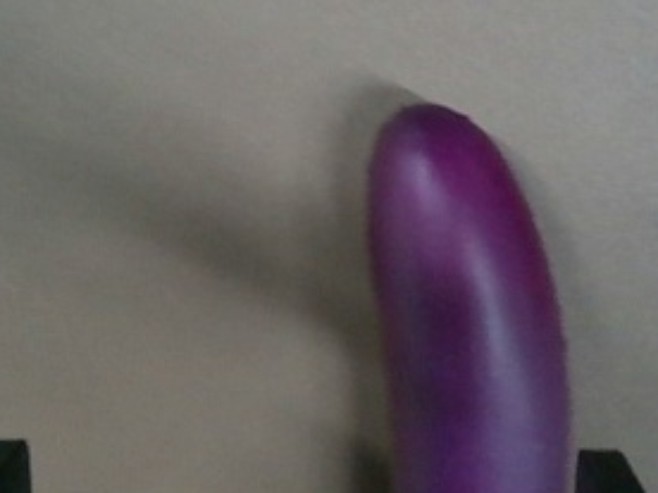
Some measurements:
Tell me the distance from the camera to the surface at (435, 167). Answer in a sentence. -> The camera depth at the surface at (435, 167) is 183 mm.
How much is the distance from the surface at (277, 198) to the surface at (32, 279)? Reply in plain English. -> Straight-line distance, the surface at (277, 198) to the surface at (32, 279): 64 mm.
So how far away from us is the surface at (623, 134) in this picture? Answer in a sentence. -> The distance from the camera to the surface at (623, 134) is 210 mm.
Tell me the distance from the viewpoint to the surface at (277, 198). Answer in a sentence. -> The camera sees the surface at (277, 198) at a depth of 220 mm.
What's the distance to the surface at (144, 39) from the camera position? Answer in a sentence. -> The range from the camera to the surface at (144, 39) is 211 mm.
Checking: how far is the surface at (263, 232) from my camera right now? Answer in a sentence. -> The depth of the surface at (263, 232) is 222 mm.
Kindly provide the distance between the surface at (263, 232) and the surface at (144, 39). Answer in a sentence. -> From the surface at (263, 232) to the surface at (144, 39) it is 53 mm.
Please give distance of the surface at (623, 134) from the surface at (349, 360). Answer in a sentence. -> A straight line from the surface at (623, 134) to the surface at (349, 360) would be 85 mm long.
